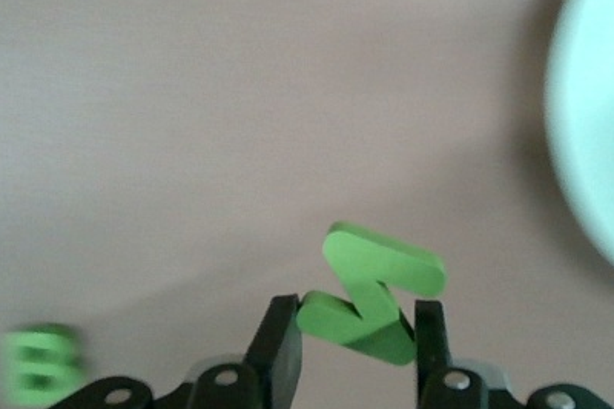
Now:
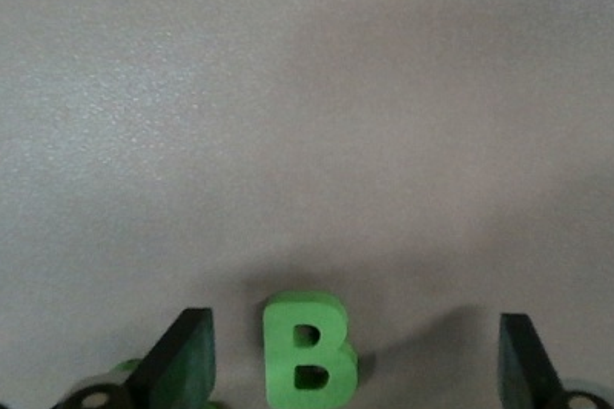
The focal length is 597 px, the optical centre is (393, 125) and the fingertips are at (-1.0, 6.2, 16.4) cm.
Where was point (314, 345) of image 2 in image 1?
[40, 360]
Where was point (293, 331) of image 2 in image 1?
[25, 351]
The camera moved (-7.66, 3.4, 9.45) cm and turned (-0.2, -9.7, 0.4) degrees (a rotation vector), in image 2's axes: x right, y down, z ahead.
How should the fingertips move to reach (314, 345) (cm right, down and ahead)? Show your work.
Same point in image 1: (40, 360)
Lens distortion: small
Corrected for the turn = (40, 360) rotated by (0.2, 9.7, -0.4) degrees = (167, 341)
Parallax in x = 167 − 314 = -147 px
Pixels from centre = 167 − 393 = -226 px
Depth = (focal length × move right − pixels from centre × move ahead) / parallax = (597 × (-7.66) − (-226) × 9.45) / (-147) = (-4573.02 − (-2135.7)) / (-147) = -2437.32 / (-147) = 16.6 cm
Right of the camera = (x − centre x) × depth / focal length = (314 − 393) × 16.6 / 597 = -2.2 cm
Down from the camera = (y − centre y) × depth / focal length = (345 − 125) × 16.6 / 597 = 6.1 cm
From the fingertips = (right, down, depth) − fingertips = (-2.2, 6.1, 16.6) − (-1.0, 6.2, 16.4) = (-1.2, -0.1, 0.2) cm
Would closing now pinch that exact spot? yes
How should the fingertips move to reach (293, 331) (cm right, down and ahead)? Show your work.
Same point in image 1: (25, 351)
Lens distortion: small
Corrected for the turn = (25, 351) rotated by (0.2, 9.7, -0.4) degrees = (154, 332)
Parallax in x = 154 − 293 = -139 px
Pixels from centre = 154 − 393 = -239 px
Depth = (focal length × move right − pixels from centre × move ahead) / parallax = (597 × (-7.66) − (-239) × 9.45) / (-139) = (-4573.02 − (-2258.55)) / (-139) = -2314.47 / (-139) = 16.7 cm
Right of the camera = (x − centre x) × depth / focal length = (293 − 393) × 16.7 / 597 = -2.8 cm
Down from the camera = (y − centre y) × depth / focal length = (331 − 125) × 16.7 / 597 = 5.8 cm
From the fingertips = (right, down, depth) − fingertips = (-2.8, 5.8, 16.7) − (-1.0, 6.2, 16.4) = (-1.8, -0.4, 0.3) cm
Would closing now pinch that exact spot? yes
